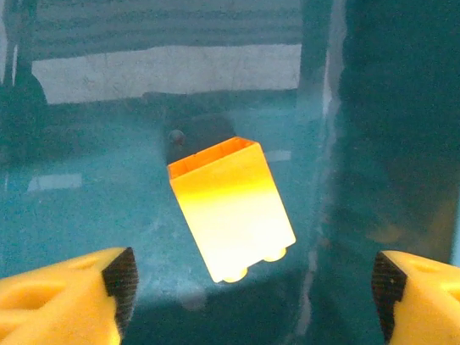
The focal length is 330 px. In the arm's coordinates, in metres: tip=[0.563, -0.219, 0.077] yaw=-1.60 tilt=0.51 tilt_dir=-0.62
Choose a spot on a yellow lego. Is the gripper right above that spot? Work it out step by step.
Yellow lego: at (233, 209)
Spot straight below the gripper: (238, 245)
Gap right in the image ≈ -0.002 m
Gap up in the image ≈ 0.012 m
Image right, in the arm's axes = (cos(yaw), sin(yaw)) = (cos(-1.60), sin(-1.60)) = (-0.029, -1.000)
Image up, in the arm's axes = (-sin(yaw), cos(yaw)) = (1.000, -0.029)
Move = gap right × image right + gap up × image up = -0.002 × (-0.029, -1.000) + 0.012 × (1.000, -0.029) = (0.012, 0.002) m
Target = tip + move = (0.563, -0.219) + (0.012, 0.002) = (0.575, -0.217) m
Length of the move = √(0.012² + 0.002²) = 0.012 m
Lined up (within 0.02 m)? 0.012 < 0.02, so yes
